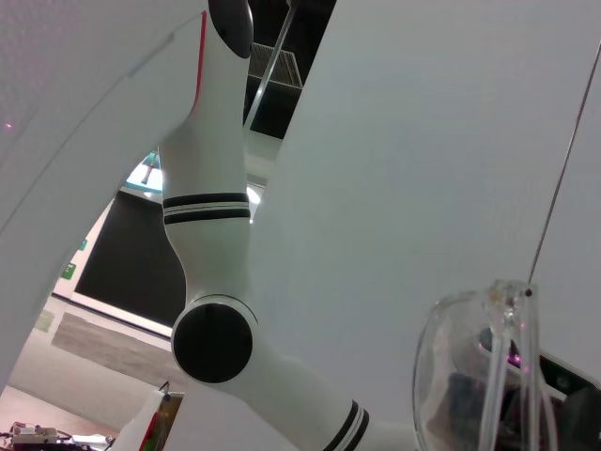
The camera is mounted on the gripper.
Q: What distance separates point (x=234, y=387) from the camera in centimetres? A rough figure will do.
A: 45
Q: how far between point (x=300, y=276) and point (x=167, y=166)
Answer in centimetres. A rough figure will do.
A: 38
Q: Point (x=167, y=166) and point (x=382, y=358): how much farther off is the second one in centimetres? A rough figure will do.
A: 31
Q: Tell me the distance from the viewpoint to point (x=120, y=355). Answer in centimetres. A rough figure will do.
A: 477
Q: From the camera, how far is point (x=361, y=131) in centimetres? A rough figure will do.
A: 84
